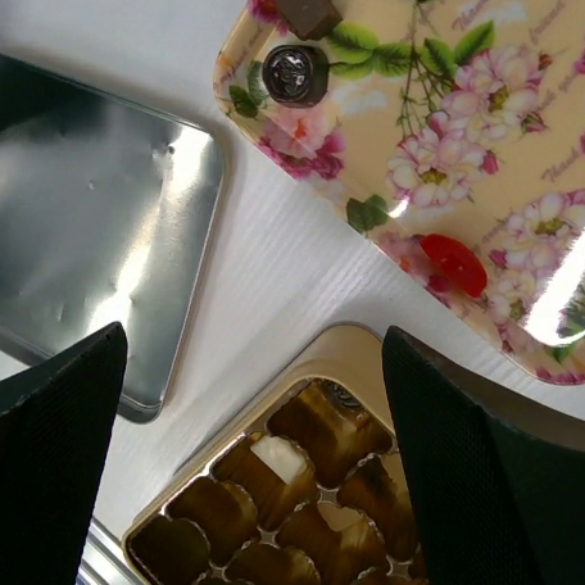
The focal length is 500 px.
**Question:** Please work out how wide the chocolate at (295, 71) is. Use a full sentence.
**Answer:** To fit around the chocolate at (295, 71), the fingers should spread 2.8 cm.

